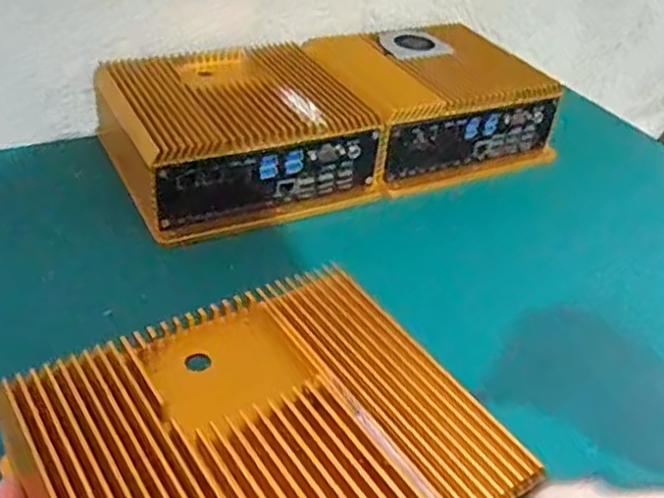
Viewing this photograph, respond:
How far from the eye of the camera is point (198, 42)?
0.622 metres

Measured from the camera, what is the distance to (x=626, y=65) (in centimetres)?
89.9

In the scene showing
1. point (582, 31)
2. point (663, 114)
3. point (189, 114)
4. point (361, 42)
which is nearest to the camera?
point (189, 114)

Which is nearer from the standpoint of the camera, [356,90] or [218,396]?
[218,396]

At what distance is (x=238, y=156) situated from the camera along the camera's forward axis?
48.9 centimetres

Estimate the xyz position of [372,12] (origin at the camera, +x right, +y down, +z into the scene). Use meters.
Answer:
(0.039, -0.228, 0.676)

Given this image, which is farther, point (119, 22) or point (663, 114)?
point (663, 114)

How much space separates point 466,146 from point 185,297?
11.42 inches

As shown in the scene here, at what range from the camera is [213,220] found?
0.513 metres

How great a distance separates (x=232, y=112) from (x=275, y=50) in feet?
0.378

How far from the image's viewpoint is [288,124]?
1.681 feet

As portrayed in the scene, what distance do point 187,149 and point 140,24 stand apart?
0.180 metres

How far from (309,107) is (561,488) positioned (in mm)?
345

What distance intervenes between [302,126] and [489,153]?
0.637 feet

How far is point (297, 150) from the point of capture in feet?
1.706

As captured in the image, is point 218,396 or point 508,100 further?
point 508,100

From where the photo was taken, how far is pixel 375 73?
0.595 metres

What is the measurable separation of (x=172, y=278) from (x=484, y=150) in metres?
0.305

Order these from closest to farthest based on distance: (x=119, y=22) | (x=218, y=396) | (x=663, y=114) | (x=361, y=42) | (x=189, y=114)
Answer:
(x=218, y=396) < (x=189, y=114) < (x=119, y=22) < (x=361, y=42) < (x=663, y=114)

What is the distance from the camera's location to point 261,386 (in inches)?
13.85

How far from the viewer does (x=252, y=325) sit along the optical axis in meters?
0.360

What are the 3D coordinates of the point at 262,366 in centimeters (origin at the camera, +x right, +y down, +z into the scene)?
(-3.5, 5.9, 35.5)

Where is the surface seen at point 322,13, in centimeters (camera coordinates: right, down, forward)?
(-0.9, -22.0, 65.6)
